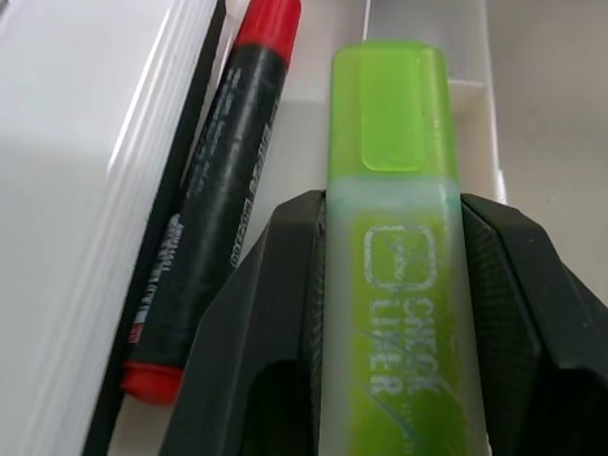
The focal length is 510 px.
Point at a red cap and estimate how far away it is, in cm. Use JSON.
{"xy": [268, 14], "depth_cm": 15.9}
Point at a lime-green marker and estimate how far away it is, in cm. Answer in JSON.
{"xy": [395, 186], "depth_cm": 8.8}
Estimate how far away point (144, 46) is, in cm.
14.6
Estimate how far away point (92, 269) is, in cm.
11.9
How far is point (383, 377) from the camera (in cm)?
7.3
